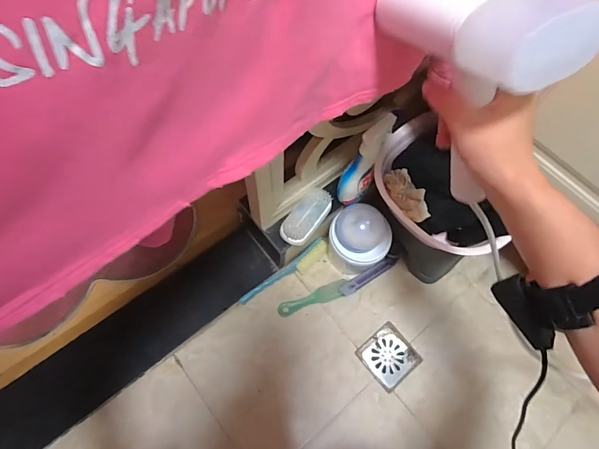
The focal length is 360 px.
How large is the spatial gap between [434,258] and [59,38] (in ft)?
2.518

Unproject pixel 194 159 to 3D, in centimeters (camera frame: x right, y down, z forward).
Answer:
(-8.7, -5.3, 29.6)

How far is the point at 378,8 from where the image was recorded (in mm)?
345

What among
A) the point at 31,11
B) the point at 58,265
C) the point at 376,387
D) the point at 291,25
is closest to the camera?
the point at 31,11

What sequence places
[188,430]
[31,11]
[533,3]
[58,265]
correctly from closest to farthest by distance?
1. [31,11]
2. [533,3]
3. [58,265]
4. [188,430]

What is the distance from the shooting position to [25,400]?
2.197 feet

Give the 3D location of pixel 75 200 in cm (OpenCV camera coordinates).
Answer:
(-14.0, -1.5, 22.4)

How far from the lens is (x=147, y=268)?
802 millimetres

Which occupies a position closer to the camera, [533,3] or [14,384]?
[533,3]

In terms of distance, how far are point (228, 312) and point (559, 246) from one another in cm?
62.4

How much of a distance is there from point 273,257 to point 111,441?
0.462 m

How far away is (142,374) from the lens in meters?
0.703

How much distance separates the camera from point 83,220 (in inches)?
9.38

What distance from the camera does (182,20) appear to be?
0.670 ft

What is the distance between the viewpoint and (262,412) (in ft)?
2.307

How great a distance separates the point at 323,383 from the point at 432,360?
0.237m

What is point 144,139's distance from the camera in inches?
9.59

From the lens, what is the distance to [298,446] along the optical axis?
0.690m

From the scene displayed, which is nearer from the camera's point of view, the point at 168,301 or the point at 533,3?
the point at 533,3

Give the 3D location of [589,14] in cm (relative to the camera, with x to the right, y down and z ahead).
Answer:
(17.8, -12.9, 22.0)

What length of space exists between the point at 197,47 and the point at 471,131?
23.3cm

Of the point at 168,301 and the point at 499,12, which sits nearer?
the point at 499,12

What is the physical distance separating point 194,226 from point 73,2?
699mm
